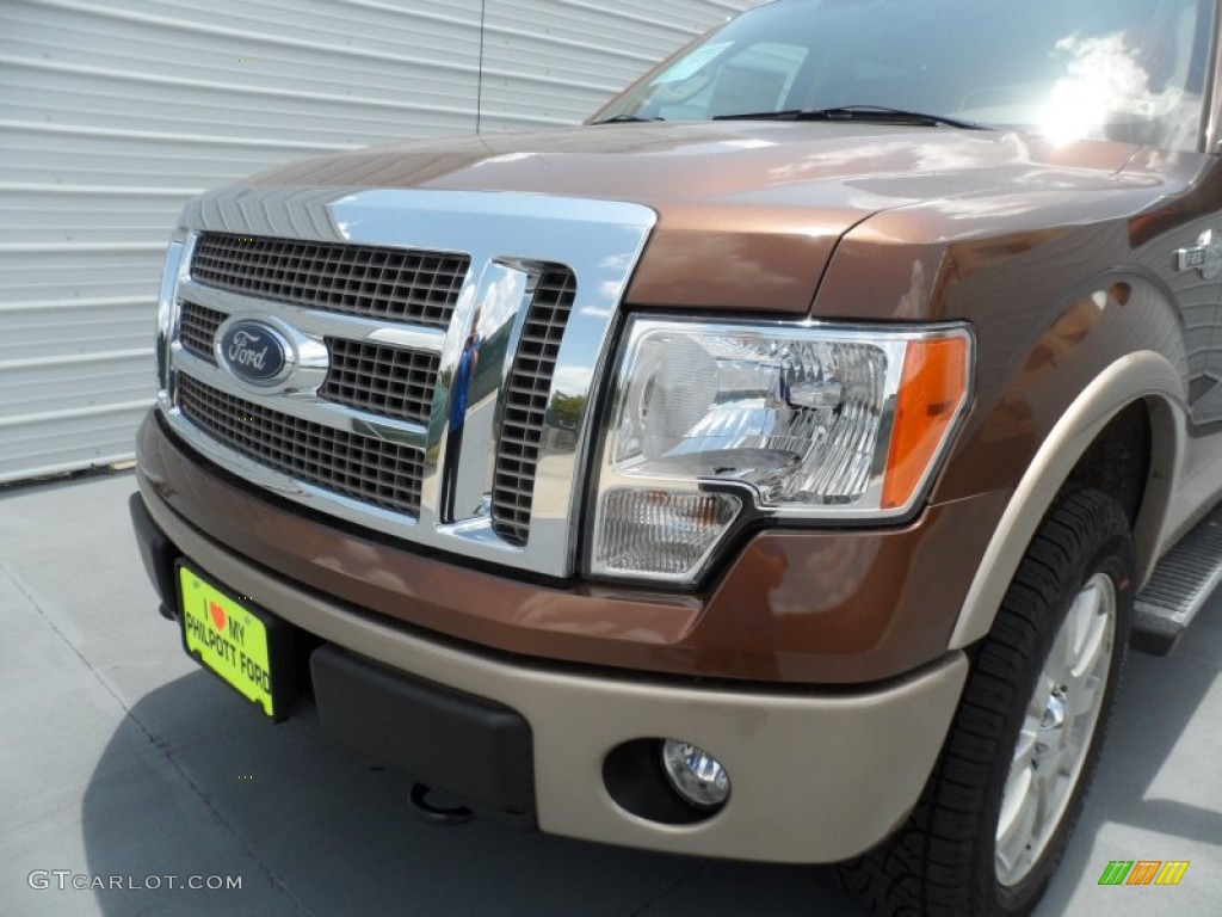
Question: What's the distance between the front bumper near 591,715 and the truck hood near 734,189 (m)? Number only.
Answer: 0.81

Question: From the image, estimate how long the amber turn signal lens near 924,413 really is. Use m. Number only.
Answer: 0.25

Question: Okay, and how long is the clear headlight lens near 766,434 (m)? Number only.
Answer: 0.54

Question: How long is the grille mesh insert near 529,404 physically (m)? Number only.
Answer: 0.41

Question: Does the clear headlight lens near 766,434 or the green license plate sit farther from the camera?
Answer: green license plate

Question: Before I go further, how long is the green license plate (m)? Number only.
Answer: 0.32

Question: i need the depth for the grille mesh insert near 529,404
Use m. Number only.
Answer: 2.09

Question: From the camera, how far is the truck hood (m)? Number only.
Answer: 2.16

